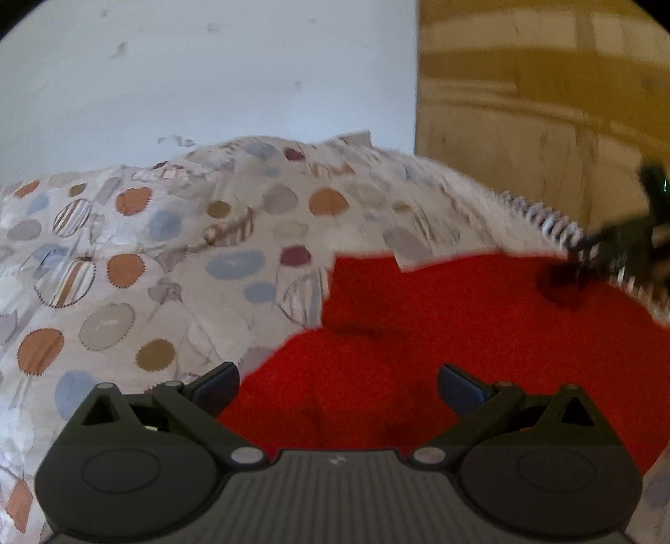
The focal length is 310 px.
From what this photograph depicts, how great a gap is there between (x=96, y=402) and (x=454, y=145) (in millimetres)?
1399

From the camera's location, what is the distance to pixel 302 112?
3.838 ft

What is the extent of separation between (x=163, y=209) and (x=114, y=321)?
0.598 feet

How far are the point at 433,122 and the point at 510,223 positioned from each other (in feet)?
3.330

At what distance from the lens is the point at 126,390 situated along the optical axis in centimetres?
19.0

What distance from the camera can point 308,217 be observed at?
0.420 m

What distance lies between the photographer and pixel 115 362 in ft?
0.690

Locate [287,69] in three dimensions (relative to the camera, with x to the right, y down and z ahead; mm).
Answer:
(-217, -926, 1044)

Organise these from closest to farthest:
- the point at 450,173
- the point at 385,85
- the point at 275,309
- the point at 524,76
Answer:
the point at 275,309 < the point at 450,173 < the point at 524,76 < the point at 385,85

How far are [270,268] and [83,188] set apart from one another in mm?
385

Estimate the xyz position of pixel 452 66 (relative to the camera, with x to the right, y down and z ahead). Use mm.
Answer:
(483, -961, 1007)

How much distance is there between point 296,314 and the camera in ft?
0.918

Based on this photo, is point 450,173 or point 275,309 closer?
point 275,309

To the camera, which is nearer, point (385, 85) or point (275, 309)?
point (275, 309)

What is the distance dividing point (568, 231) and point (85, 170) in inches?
65.46

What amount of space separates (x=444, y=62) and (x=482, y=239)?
1.123 m

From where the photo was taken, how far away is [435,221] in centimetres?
46.6

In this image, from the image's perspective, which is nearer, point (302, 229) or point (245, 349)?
point (245, 349)

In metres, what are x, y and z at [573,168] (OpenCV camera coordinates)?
(0.712, -0.374, 0.690)

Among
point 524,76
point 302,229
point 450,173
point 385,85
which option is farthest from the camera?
point 385,85

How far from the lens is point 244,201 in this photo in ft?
1.396

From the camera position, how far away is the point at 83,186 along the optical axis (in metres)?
0.370

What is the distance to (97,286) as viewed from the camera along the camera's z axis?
0.885ft
